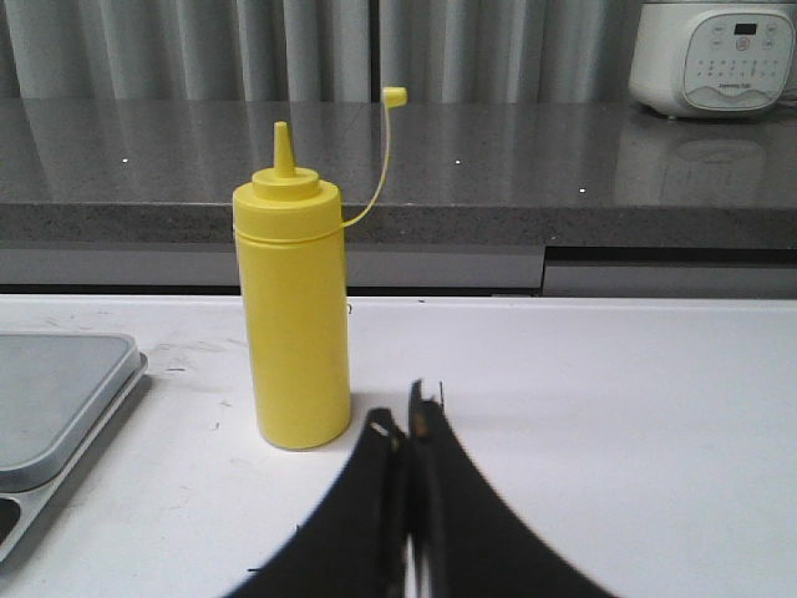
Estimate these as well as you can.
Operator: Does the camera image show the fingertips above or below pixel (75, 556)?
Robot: The fingertips appear above pixel (75, 556) in the camera image.
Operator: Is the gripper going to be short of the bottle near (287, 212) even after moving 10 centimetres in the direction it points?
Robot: Yes.
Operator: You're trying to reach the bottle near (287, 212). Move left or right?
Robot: Left, that's it.
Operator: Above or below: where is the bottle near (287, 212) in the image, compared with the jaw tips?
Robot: The bottle near (287, 212) appears above the jaw tips in the image.
